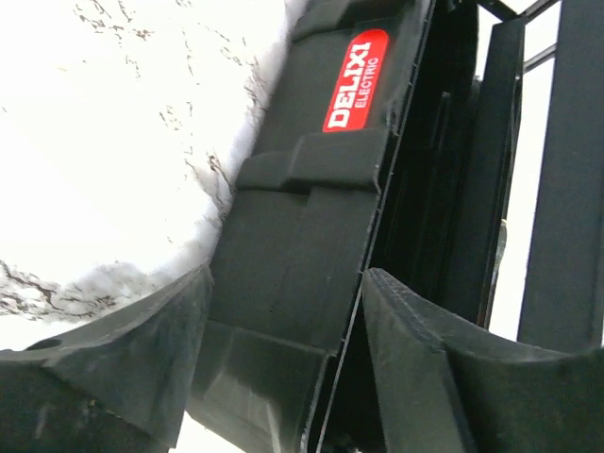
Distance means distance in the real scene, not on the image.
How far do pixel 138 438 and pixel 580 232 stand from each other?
0.17 metres

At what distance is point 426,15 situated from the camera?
193mm

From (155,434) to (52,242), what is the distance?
9.6 centimetres

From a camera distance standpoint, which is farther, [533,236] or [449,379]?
[533,236]

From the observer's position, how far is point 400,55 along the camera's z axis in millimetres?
189

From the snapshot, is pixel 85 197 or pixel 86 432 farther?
pixel 85 197

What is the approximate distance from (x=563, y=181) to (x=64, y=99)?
0.21m

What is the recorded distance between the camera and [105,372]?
0.07 metres

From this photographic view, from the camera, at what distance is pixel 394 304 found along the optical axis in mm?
103

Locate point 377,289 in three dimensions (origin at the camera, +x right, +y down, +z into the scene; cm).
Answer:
(2.4, 1.9, 12.3)

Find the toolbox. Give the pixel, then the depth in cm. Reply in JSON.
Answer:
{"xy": [293, 245], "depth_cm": 17.8}

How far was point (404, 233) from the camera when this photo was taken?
363 millimetres

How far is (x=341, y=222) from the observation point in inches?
6.59

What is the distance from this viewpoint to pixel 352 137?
17.3cm

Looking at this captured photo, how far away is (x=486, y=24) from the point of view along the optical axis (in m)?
0.38

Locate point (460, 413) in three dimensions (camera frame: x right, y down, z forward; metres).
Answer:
(0.026, 0.030, 0.061)

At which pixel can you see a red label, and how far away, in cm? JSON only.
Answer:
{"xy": [356, 79], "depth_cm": 20.9}

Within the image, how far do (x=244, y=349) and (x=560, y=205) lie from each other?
0.499ft
